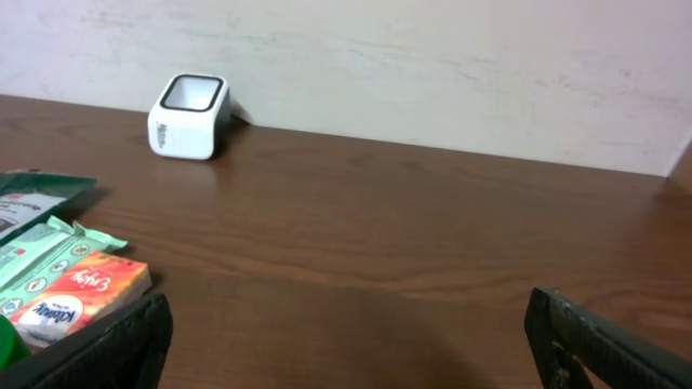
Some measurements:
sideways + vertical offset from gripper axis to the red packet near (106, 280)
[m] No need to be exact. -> The alignment correction needed for the red packet near (106, 280) in the gripper frame is 0.18 meters left and 0.10 meters down.
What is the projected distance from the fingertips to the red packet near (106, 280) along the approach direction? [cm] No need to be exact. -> Around 14 centimeters forward.
